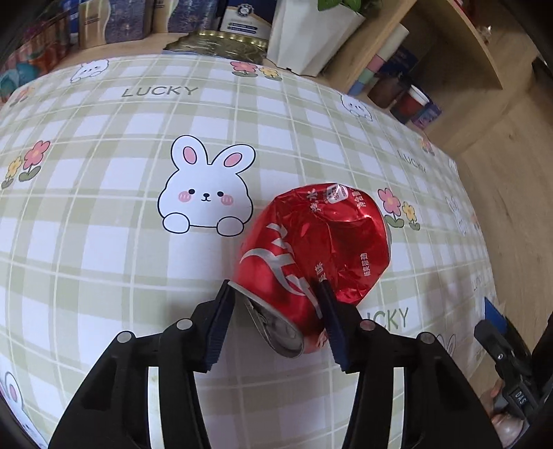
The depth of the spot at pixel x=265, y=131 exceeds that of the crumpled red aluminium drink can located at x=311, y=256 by 10.4cm.
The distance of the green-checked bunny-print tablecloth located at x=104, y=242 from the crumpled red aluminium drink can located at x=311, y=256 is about 13.2cm.
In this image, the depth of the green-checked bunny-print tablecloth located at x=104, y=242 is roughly 10.8cm.
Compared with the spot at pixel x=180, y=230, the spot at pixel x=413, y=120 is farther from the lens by 38.8cm.
